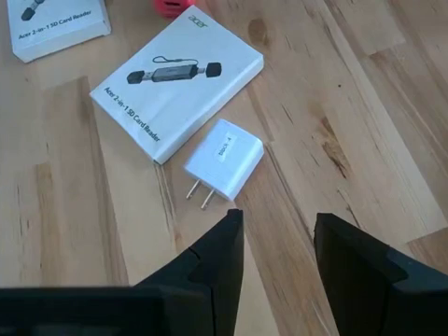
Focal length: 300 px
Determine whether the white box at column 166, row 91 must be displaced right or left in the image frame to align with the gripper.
right
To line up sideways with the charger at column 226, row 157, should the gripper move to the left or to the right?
left
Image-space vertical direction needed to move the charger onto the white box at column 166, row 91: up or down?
up
